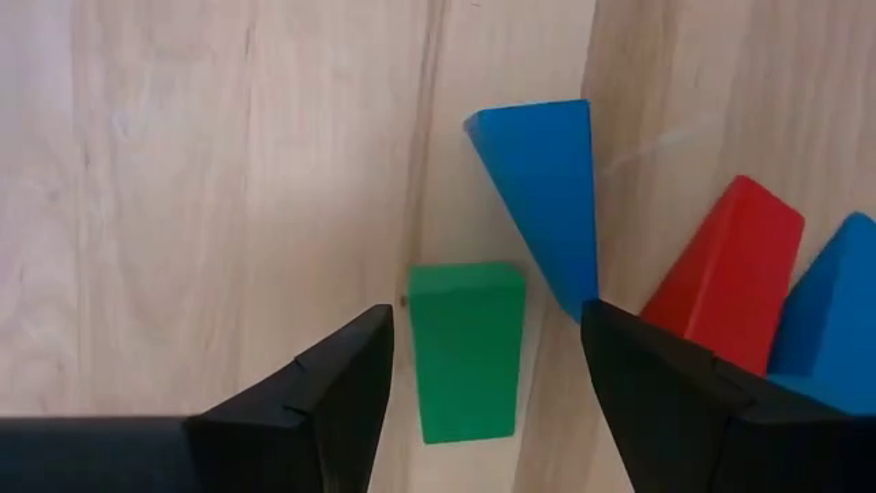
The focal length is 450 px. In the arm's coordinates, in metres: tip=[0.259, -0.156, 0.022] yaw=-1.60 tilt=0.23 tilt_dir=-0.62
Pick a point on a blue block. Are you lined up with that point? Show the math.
Blue block: pixel (544, 192)
Spot straight below the gripper: (473, 315)
Offset right in the picture: about 0.012 m
Offset up in the picture: about 0.033 m
Picture right, in the arm's axes = (cos(yaw), sin(yaw)) = (cos(-1.60), sin(-1.60)) = (-0.029, -1.000)
Picture up, in the arm's axes = (-sin(yaw), cos(yaw)) = (1.000, -0.029)
Move = offset right * picture right + offset up * picture up = 0.012 * (-0.029, -1.000) + 0.033 * (1.000, -0.029) = (0.033, -0.013) m
New position = tip + move = (0.259, -0.156) + (0.033, -0.013) = (0.292, -0.169) m
Distance to move = sqrt(0.033^2 + (-0.013)^2) = 0.035 m
Lined up (within 0.02 m)? 0.035 >= 0.02, so no
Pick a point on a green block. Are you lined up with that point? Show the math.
Green block: pixel (466, 351)
Spot straight below the gripper: (473, 315)
Offset right in the picture: about -0.002 m
Offset up in the picture: about -0.011 m
Picture right, in the arm's axes = (cos(yaw), sin(yaw)) = (cos(-1.60), sin(-1.60)) = (-0.029, -1.000)
Picture up, in the arm's axes = (-sin(yaw), cos(yaw)) = (1.000, -0.029)
Move = offset right * picture right + offset up * picture up = -0.002 * (-0.029, -1.000) + (-0.011) * (1.000, -0.029) = (-0.011, 0.002) m
New position = tip + move = (0.259, -0.156) + (-0.011, 0.002) = (0.248, -0.154) m
Distance to move = sqrt((-0.011)^2 + 0.002^2) = 0.011 m
Lined up (within 0.02 m)? 0.011 < 0.02, so yes
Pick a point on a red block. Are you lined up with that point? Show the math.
Red block: pixel (730, 274)
Spot straight below the gripper: (473, 315)
Offset right in the picture: about 0.076 m
Offset up in the picture: about 0.009 m
Picture right, in the arm's axes = (cos(yaw), sin(yaw)) = (cos(-1.60), sin(-1.60)) = (-0.029, -1.000)
Picture up, in the arm's axes = (-sin(yaw), cos(yaw)) = (1.000, -0.029)
Move = offset right * picture right + offset up * picture up = 0.076 * (-0.029, -1.000) + 0.009 * (1.000, -0.029) = (0.007, -0.076) m
New position = tip + move = (0.259, -0.156) + (0.007, -0.076) = (0.266, -0.232) m
Distance to move = sqrt(0.007^2 + (-0.076)^2) = 0.076 m
Lined up (within 0.02 m)? 0.076 >= 0.02, so no
